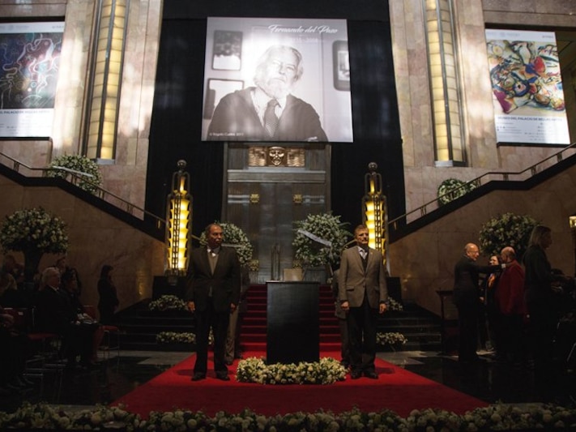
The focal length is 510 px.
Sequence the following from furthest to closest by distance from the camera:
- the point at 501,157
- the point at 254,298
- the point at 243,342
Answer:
the point at 501,157 > the point at 254,298 > the point at 243,342

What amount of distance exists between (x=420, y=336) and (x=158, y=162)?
9899mm

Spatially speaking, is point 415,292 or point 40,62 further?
point 40,62

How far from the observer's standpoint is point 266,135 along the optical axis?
15.4 m

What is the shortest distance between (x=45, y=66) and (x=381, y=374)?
1535cm

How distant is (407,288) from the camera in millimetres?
11732

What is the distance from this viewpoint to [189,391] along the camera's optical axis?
4512mm

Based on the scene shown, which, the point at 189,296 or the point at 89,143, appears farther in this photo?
the point at 89,143

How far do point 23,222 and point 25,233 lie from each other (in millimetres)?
235

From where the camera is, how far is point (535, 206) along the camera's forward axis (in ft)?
37.6

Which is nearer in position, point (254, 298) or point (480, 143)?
point (254, 298)

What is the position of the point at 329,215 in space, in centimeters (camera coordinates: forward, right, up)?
(1322, 107, 2)

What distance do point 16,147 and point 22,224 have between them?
7431mm

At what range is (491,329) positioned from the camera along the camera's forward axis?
767cm

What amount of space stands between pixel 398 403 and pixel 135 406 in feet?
6.68

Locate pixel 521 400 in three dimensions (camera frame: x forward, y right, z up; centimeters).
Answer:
(408, 185, -147)

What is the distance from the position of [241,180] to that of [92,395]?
40.8 ft

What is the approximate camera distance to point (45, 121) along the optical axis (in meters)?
15.8

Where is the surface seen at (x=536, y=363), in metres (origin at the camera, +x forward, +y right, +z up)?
(5.05, 2.45, -1.45)

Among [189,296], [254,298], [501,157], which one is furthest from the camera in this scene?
[501,157]

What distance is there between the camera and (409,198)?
1563 centimetres

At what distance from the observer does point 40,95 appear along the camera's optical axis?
16014 mm

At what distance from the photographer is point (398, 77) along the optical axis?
16883mm
